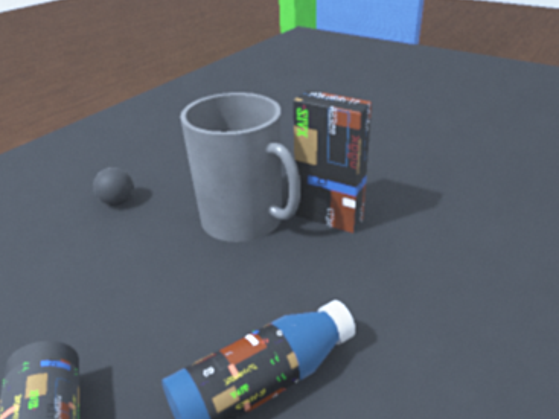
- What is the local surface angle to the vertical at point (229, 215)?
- 2 degrees
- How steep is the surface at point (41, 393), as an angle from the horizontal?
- 20 degrees
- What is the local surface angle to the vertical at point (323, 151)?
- 0 degrees
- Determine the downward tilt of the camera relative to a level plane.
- 36 degrees
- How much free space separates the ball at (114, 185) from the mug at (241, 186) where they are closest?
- 82 mm
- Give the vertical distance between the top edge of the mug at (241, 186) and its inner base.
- 119 mm
